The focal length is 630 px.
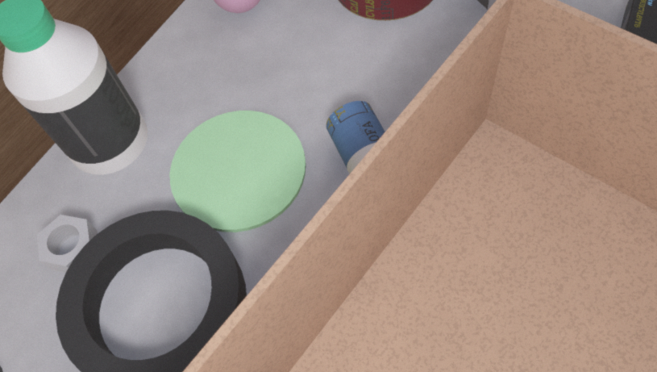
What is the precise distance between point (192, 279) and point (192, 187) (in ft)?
0.21

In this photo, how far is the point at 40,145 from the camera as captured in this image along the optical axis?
0.93m

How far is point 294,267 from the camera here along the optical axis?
271 millimetres

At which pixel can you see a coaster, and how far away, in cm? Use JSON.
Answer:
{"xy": [238, 170], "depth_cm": 42.1}

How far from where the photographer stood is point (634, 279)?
1.194 feet

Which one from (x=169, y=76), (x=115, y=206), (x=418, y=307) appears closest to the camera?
(x=418, y=307)

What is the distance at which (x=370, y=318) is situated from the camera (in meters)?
0.37

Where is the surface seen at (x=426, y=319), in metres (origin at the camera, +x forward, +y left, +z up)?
(0.363, -0.057, -0.077)

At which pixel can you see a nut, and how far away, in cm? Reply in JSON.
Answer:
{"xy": [59, 236], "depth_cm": 40.4}

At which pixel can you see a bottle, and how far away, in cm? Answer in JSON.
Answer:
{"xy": [68, 86], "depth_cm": 35.8}

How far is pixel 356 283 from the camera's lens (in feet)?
1.23

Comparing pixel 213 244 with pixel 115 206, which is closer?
pixel 213 244

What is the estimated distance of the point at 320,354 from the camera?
35.9 centimetres

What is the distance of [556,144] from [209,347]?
25.8cm

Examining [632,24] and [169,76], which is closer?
[632,24]

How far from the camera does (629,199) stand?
388 millimetres

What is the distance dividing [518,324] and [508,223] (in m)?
0.06

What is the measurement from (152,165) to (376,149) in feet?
0.68

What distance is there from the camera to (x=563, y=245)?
0.38 metres

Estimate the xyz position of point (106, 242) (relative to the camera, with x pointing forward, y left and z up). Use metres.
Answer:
(0.381, 0.135, -0.034)
